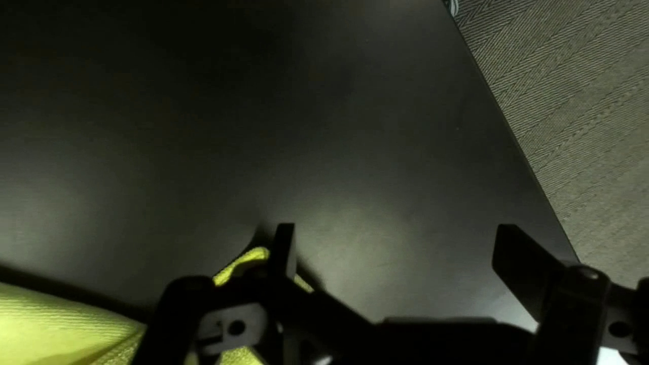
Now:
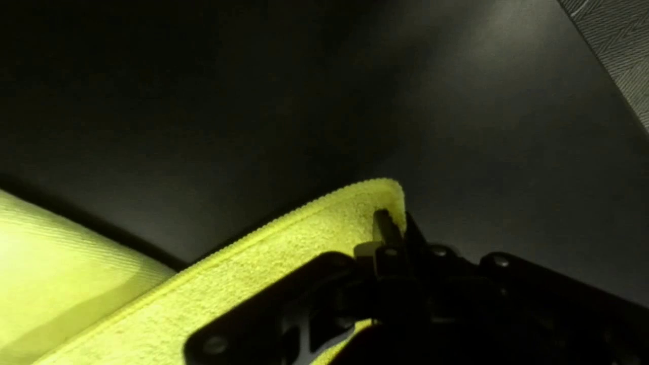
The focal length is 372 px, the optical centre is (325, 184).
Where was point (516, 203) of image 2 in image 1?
[424, 218]
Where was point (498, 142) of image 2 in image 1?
[411, 171]
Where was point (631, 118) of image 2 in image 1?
[512, 146]
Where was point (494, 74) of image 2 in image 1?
[409, 115]
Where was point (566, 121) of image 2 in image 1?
[464, 152]
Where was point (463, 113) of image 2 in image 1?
[383, 150]
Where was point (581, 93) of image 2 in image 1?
[477, 128]
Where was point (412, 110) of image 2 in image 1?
[339, 149]
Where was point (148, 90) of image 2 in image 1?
[66, 145]
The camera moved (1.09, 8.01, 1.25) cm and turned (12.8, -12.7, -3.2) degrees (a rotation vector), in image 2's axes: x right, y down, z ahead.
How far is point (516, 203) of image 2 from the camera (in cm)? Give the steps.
Same point in image 1: (424, 218)
Lens distortion: small
Corrected for the turn = (424, 218) rotated by (-12.8, 12.7, 3.2) degrees = (523, 322)
Disparity in y = 322 − 203 = 119 px
Pixels from centre = 322 − 184 = 138 px
Depth = (focal length × move down − pixels from centre × move ahead) ÷ disparity = (372 × 8.01 − 138 × 1.25) ÷ 119 = (2979.72 − 172.5) ÷ 119 = 2807.22 ÷ 119 = 23.6 cm
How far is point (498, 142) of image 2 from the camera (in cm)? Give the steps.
Same point in image 1: (411, 171)
Lens distortion: small
Corrected for the turn = (411, 171) rotated by (-12.8, 12.7, 3.2) degrees = (505, 266)
Disparity in y = 266 − 142 = 124 px
Pixels from centre = 266 − 184 = 82 px
Depth = (focal length × move down − pixels from centre × move ahead) ÷ disparity = (372 × 8.01 − 82 × 1.25) ÷ 124 = (2979.72 − 102.5) ÷ 124 = 2877.22 ÷ 124 = 23.2 cm
